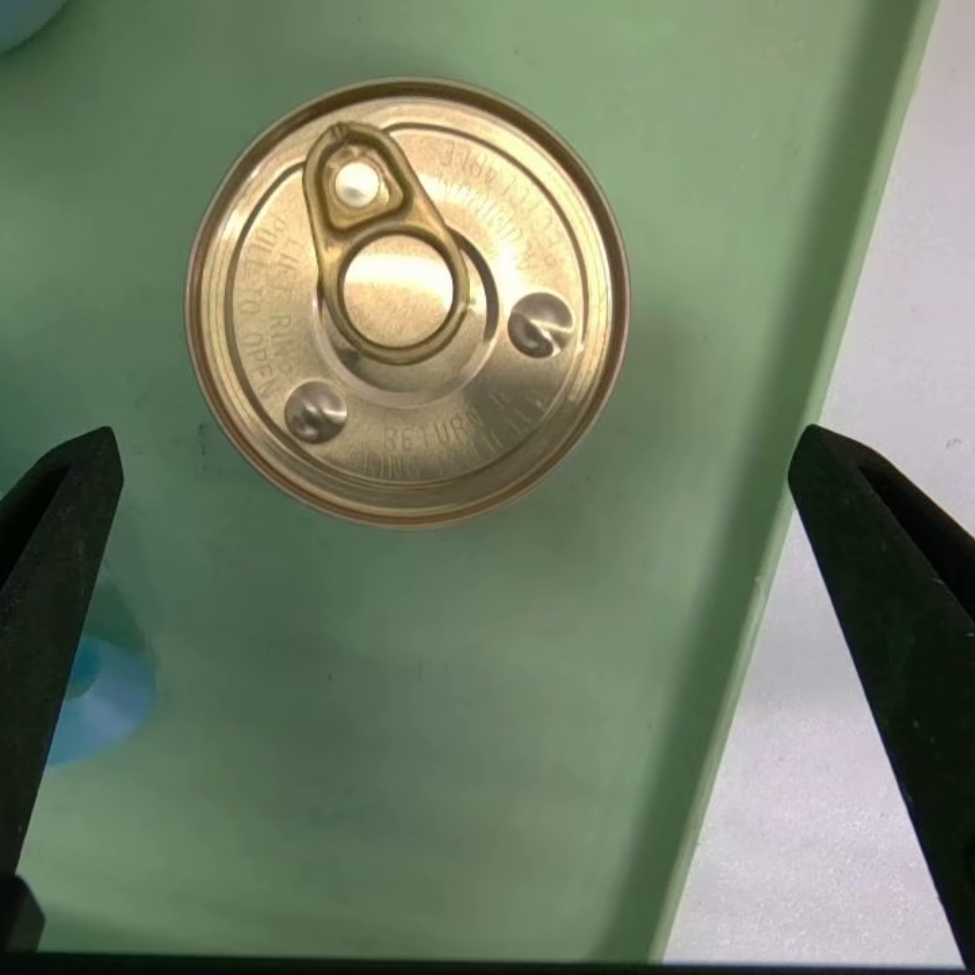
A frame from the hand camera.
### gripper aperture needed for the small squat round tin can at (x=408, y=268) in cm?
That'd be about 6.7 centimeters.

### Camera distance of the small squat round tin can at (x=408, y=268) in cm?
13.2 centimeters from the camera.

